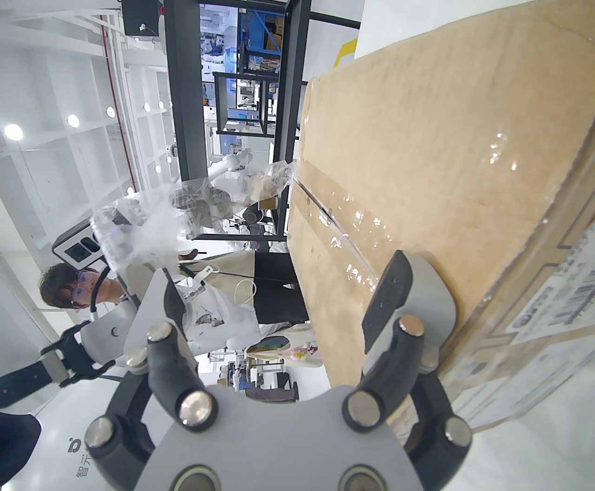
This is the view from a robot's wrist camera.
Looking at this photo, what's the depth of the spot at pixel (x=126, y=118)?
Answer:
414.2 centimetres, roughly.
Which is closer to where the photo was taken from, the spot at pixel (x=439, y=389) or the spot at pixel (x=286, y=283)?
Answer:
The spot at pixel (x=439, y=389).
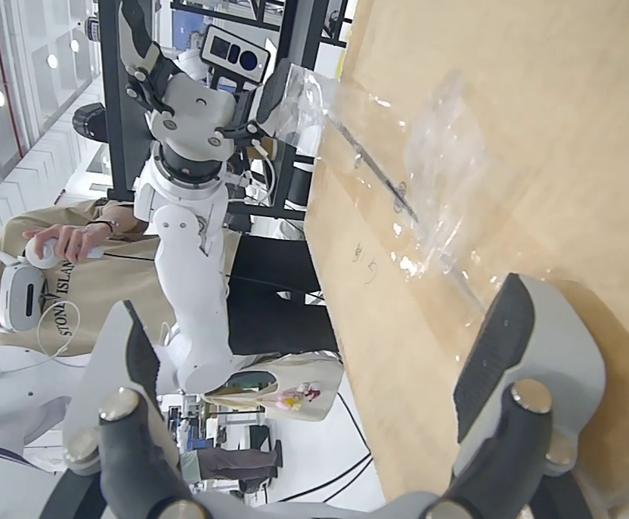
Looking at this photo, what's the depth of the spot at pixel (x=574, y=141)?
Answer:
10.1 centimetres, roughly.
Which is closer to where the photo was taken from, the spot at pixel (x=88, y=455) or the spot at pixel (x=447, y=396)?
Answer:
The spot at pixel (x=88, y=455).
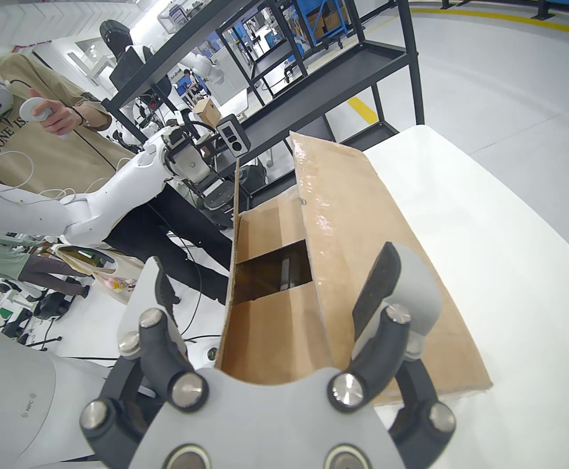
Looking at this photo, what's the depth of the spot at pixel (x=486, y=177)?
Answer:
36.7 centimetres, roughly.
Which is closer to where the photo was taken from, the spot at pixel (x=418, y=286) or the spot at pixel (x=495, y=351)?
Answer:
The spot at pixel (x=418, y=286).
